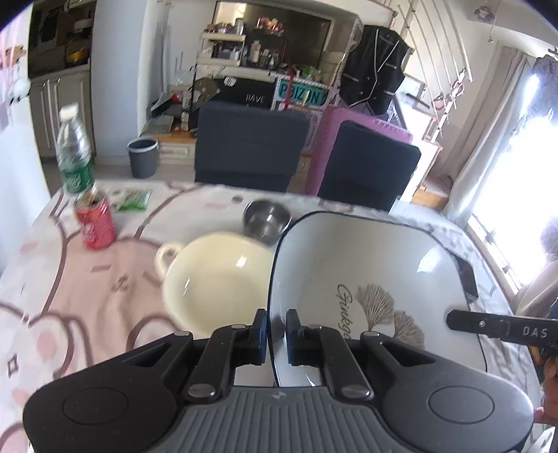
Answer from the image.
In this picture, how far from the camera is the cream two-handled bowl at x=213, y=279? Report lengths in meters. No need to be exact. approximately 0.40m
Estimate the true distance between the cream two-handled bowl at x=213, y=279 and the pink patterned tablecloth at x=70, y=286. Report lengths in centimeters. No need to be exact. approximately 25cm
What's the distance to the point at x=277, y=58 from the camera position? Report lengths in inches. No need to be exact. approximately 61in
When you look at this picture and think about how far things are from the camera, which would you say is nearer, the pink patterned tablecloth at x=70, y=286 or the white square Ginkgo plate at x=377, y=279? the white square Ginkgo plate
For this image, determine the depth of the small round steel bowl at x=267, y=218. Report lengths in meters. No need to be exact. approximately 0.51m
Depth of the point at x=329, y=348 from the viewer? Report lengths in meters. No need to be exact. approximately 0.08m
